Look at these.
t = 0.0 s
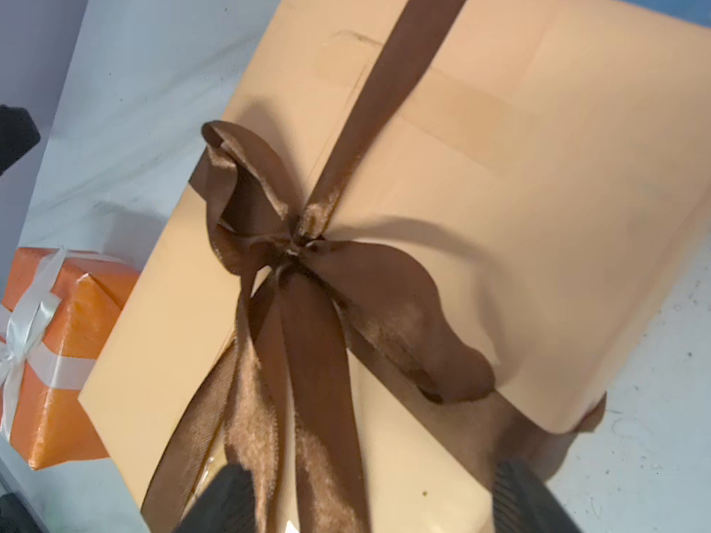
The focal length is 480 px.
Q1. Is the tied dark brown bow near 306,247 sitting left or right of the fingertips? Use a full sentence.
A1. Aligning the TCP with the tied dark brown bow near 306,247 requires a shift to the left.

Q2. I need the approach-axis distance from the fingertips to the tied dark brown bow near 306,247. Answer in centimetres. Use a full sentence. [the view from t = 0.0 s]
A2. The approach depth from the fingertips to the tied dark brown bow near 306,247 is about 7.4 centimetres.

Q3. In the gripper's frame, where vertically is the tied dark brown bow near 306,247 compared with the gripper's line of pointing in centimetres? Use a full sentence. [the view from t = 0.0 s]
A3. The vertical component of the tied dark brown bow near 306,247's offset from the gripper axis, in the wrist image, is 0.8 centimetres up.

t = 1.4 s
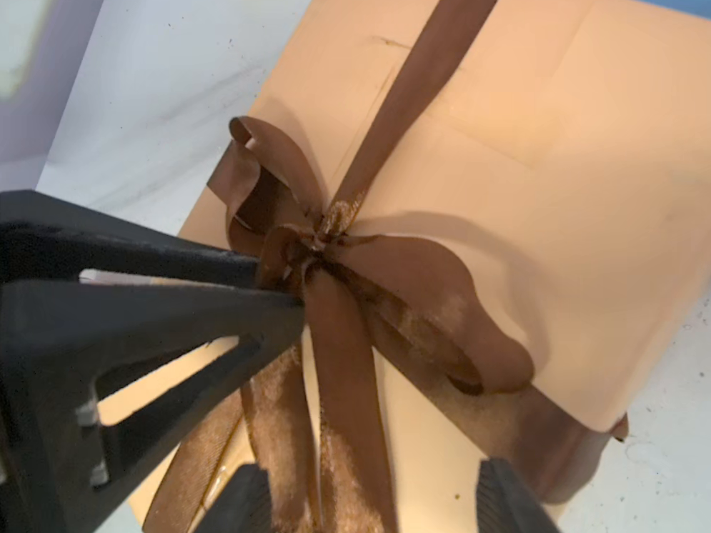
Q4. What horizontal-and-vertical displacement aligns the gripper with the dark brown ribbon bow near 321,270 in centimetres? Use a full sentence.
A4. In the wrist camera view, aligning the jaws with the dark brown ribbon bow near 321,270 takes a move of 1.6 centimetres left and 0.5 centimetres up.

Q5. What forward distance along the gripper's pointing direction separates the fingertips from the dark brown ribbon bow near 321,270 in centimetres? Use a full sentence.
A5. Moving straight along its axis, the tool tip reaches the level of the dark brown ribbon bow near 321,270 after 6.7 centimetres.

